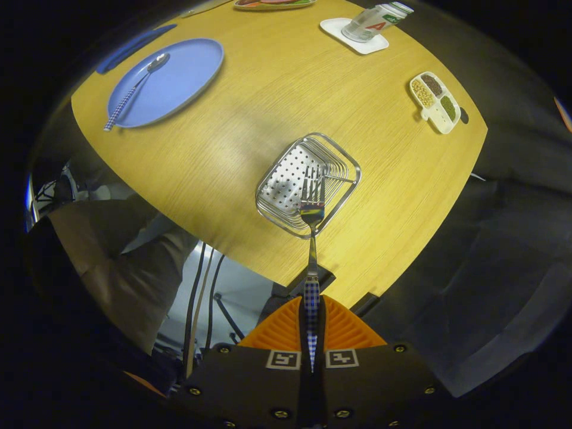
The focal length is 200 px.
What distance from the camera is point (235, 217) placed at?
275 millimetres

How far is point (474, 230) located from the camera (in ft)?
1.125

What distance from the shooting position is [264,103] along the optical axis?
0.795 ft

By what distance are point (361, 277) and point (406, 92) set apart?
1.465ft

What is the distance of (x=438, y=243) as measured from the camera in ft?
1.281

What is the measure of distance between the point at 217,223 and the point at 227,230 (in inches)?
0.73

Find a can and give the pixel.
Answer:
(375, 21)

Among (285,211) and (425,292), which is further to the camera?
(425,292)

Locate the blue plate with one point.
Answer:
(178, 84)

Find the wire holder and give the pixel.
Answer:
(285, 180)

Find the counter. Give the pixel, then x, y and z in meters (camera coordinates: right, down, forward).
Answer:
[261,107], at (-0.041, -0.177, 0.243)

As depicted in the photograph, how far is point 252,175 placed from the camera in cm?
26.6

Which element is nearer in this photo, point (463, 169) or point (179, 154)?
point (179, 154)

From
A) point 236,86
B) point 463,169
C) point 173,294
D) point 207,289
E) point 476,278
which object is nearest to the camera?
point 236,86

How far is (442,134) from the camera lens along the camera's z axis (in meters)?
0.295

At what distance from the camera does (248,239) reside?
28.5 centimetres

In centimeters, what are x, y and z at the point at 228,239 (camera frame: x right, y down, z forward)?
(-8.6, 4.1, 27.9)

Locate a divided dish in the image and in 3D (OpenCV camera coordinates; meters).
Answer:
[437,102], at (0.304, -0.286, 0.250)

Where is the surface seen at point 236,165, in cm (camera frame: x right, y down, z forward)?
(-7.1, -7.8, 25.9)

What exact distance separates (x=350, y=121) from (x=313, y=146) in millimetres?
83

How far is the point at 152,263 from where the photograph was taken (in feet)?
1.268

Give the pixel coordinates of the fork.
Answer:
(312, 239)

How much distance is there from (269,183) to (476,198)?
62.7cm
